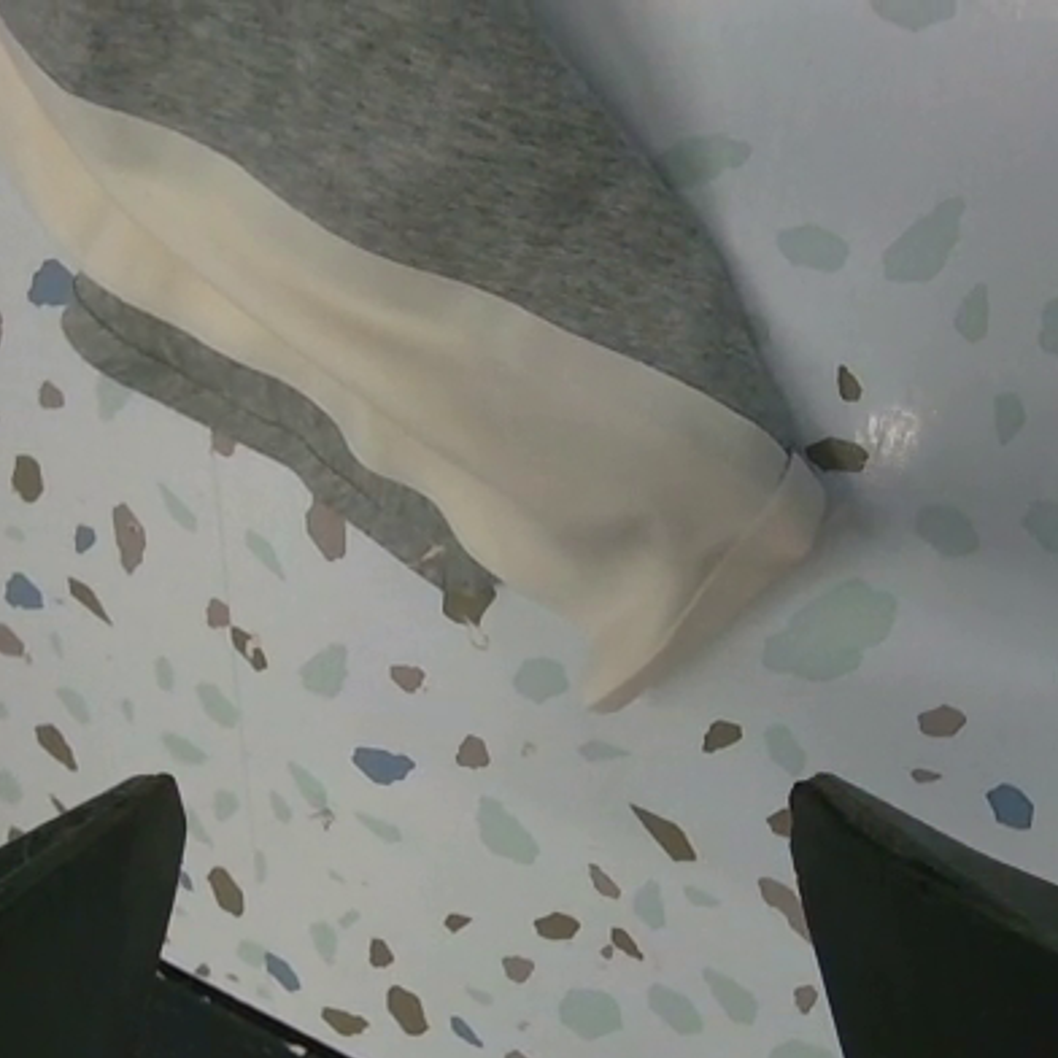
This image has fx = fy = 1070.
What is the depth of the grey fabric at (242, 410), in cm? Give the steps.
Actual size ≈ 11.2 cm
Edge pixels: (74, 297), (493, 578)
Size in the image = sqrt((493 - 74)^2 + (578 - 297)^2) = 505 px
Distance from the camera = focal length * actual size / size in the image = 1070 * 11.2 / 505 = 23.7 cm
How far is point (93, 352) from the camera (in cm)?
23.5
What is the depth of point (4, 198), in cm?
25.8
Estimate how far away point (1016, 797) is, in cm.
19.5
